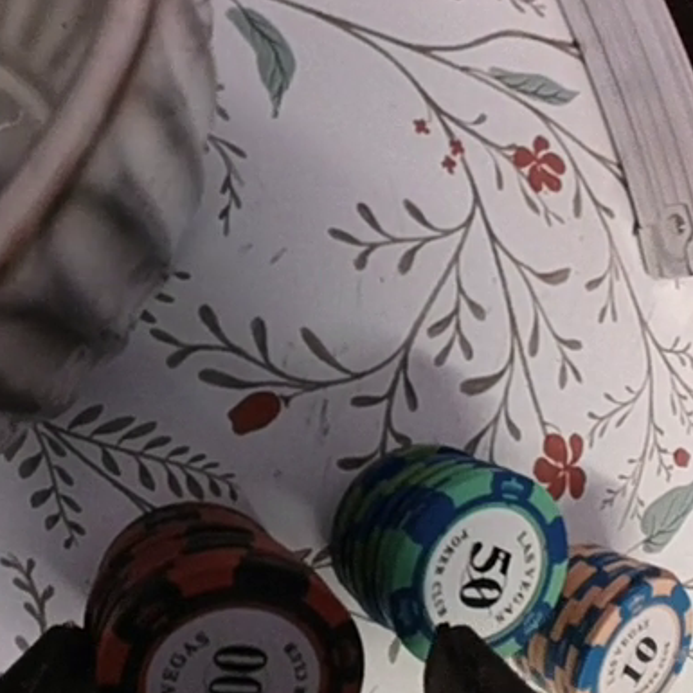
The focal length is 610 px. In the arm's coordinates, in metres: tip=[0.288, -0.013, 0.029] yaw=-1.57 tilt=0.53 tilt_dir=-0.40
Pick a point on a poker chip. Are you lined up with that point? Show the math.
Poker chip: at (231, 657)
Where the gripper would land: (260, 658)
Offset right in the picture: about -0.007 m
Offset up in the picture: about 0.008 m
Picture right, in the arm's axes = (cos(yaw), sin(yaw)) = (cos(-1.57), sin(-1.57)) = (0.001, -1.000)
Picture up, in the arm's axes = (-sin(yaw), cos(yaw)) = (1.000, 0.001)
Move = offset right * picture right + offset up * picture up = -0.007 * (0.001, -1.000) + 0.008 * (1.000, 0.001) = (0.008, 0.007) m
Goal = tip + move = (0.288, -0.013) + (0.008, 0.007) = (0.296, -0.006) m
Length of the move = sqrt(0.008^2 + 0.007^2) = 0.011 m
Lined up (within 0.02 m)? 0.011 < 0.02, so yes
